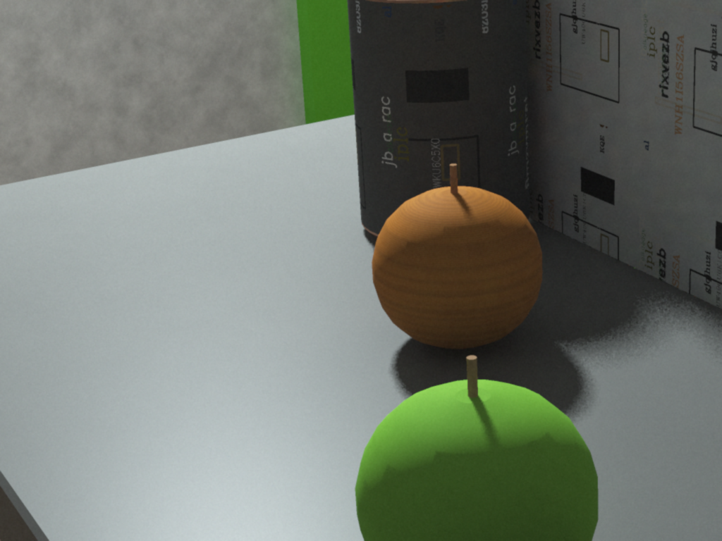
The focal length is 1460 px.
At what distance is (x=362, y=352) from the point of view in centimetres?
52.0

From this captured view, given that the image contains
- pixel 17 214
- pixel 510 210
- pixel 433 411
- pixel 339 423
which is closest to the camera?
pixel 433 411

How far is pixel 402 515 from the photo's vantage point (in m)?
0.342

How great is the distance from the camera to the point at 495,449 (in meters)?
0.340

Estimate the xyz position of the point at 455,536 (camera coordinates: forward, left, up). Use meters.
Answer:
(0.337, -0.022, -0.061)

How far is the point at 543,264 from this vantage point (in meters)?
0.591

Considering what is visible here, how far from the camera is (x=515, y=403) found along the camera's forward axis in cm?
35.3

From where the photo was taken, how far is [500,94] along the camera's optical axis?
23.35 inches

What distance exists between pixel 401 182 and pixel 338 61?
2.936 metres

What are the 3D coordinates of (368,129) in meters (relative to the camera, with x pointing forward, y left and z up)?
(0.607, -0.003, 0.058)

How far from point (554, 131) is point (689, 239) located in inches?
3.59

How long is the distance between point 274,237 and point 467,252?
6.76 inches

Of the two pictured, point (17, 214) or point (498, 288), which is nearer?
point (498, 288)

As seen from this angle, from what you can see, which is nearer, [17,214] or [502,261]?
[502,261]

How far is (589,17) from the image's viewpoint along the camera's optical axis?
1.873ft

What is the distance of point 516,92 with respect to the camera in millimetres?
601

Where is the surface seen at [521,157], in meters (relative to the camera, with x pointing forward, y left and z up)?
(0.614, -0.067, 0.048)

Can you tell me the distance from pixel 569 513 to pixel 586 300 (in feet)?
0.715

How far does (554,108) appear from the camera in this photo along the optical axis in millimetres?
606

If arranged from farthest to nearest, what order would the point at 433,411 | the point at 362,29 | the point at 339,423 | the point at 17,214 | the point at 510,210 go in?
the point at 17,214
the point at 362,29
the point at 510,210
the point at 339,423
the point at 433,411

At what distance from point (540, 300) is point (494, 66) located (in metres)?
0.100

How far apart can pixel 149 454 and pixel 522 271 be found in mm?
139

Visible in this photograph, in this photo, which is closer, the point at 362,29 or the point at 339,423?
the point at 339,423
